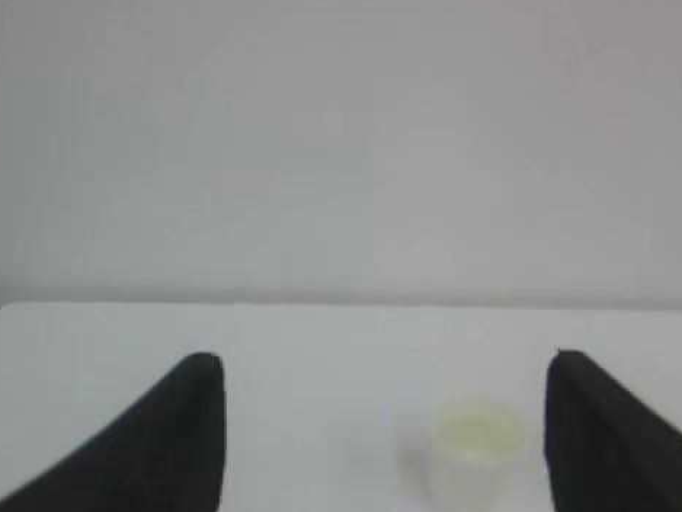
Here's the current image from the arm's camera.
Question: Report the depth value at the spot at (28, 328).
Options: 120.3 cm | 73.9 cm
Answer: 73.9 cm

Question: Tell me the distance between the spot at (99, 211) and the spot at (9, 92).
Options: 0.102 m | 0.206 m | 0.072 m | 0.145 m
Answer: 0.145 m

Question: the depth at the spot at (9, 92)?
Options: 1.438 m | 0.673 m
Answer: 0.673 m

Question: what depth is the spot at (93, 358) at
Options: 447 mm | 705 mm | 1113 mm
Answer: 705 mm

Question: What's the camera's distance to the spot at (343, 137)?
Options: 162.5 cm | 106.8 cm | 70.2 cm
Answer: 70.2 cm

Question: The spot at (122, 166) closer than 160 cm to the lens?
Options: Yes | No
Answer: Yes

